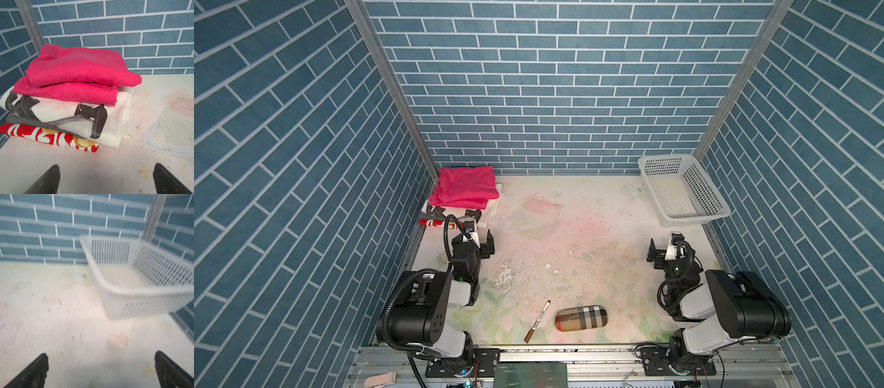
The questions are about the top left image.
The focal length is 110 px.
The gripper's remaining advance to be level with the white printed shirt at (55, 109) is 12 cm.
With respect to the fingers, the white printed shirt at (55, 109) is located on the left.
